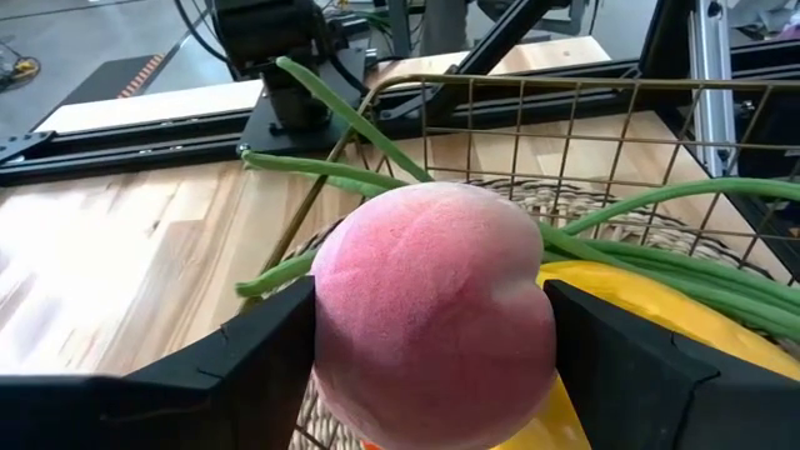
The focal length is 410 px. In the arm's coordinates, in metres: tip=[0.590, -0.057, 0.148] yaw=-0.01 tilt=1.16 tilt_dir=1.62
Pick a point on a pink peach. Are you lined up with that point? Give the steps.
Pink peach: pixel (430, 300)
Going straight down, the gripper lands at: (440, 298)
Error right in the image ~ -0.001 m
Error up in the image ~ -0.016 m
Image right, in the arm's axes = (cos(yaw), sin(yaw)) = (cos(-0.01), sin(-0.01)) = (1.000, -0.010)
Image up, in the arm's axes = (-sin(yaw), cos(yaw)) = (0.010, 1.000)
Move = error right * image right + error up * image up = -0.001 * (1.000, -0.010) + (-0.016) * (0.010, 1.000) = (-0.001, -0.016) m
Target = tip + move = (0.590, -0.057) + (-0.001, -0.016) = (0.589, -0.073) m
Length of the move = sqrt((-0.001)**2 + (-0.016)**2) = 0.016 m
Lined up (within 0.02 m)? 0.016 < 0.02, so yes
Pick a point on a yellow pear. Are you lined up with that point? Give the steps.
Yellow pear: pixel (650, 294)
Going straight down, the gripper lands at: (440, 298)
Error right in the image ~ 0.105 m
Error up in the image ~ 0.061 m
Image right, in the arm's axes = (cos(yaw), sin(yaw)) = (cos(-0.01), sin(-0.01)) = (1.000, -0.010)
Image up, in the arm's axes = (-sin(yaw), cos(yaw)) = (0.010, 1.000)
Move = error right * image right + error up * image up = 0.105 * (1.000, -0.010) + 0.061 * (0.010, 1.000) = (0.106, 0.060) m
Target = tip + move = (0.590, -0.057) + (0.106, 0.060) = (0.696, 0.003) m
Length of the move = sqrt(0.106**2 + 0.060**2) = 0.122 m
Lined up (within 0.02 m)? 0.122 >= 0.02, so no
